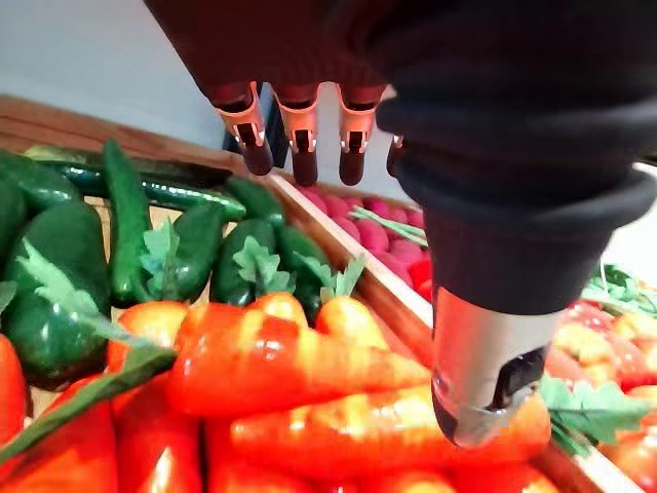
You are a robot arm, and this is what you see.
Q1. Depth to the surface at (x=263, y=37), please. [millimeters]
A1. 74 mm

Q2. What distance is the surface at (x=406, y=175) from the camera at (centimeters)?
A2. 6.7 cm

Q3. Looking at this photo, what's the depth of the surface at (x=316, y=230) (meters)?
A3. 0.344 m

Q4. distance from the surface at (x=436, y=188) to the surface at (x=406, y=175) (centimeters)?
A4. 0.9 cm

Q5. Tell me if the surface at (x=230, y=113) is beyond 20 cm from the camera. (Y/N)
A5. N

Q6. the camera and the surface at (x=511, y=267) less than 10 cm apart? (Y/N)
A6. Y

